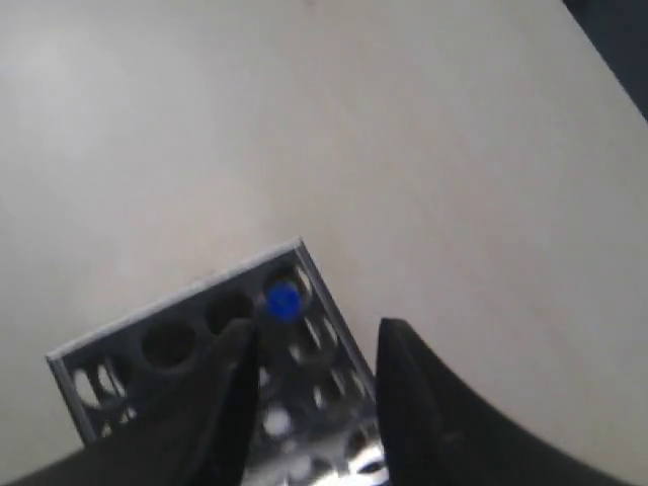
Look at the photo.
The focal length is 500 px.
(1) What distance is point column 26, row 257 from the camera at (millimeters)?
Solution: 277 mm.
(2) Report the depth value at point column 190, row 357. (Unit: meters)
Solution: 0.199 m.
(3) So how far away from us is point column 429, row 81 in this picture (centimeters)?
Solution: 35.3 cm.
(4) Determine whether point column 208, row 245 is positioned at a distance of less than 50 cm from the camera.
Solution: Yes.
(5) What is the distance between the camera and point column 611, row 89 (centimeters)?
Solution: 37.6 cm.
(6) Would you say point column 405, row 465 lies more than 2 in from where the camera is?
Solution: Yes.
